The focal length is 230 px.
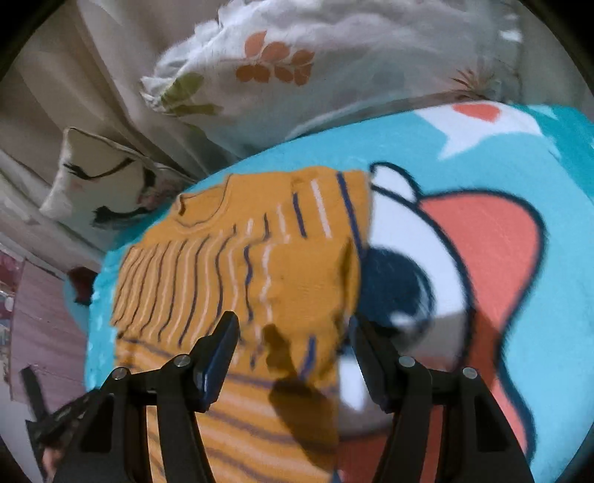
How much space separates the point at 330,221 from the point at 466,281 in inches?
4.32

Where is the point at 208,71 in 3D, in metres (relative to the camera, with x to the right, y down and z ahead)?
(-0.092, -0.200, 0.175)

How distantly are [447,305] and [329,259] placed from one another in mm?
88

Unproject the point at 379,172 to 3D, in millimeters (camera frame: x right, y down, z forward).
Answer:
(80, -77, 192)

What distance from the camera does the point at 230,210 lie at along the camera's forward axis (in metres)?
0.252

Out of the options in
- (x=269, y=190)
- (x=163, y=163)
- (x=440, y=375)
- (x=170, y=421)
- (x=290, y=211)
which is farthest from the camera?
(x=163, y=163)

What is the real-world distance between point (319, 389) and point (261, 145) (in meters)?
0.305

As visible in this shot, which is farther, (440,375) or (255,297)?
(255,297)

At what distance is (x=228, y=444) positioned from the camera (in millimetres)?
138

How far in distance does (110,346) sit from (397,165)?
1.874 ft

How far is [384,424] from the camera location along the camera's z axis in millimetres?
109

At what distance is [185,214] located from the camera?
316mm

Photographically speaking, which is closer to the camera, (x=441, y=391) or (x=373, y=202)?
(x=441, y=391)

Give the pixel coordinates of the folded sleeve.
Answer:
(297, 266)

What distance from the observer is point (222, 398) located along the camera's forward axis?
162 mm

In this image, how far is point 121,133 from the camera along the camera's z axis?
278 millimetres

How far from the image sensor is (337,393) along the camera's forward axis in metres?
0.133

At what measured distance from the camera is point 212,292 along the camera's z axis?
211mm
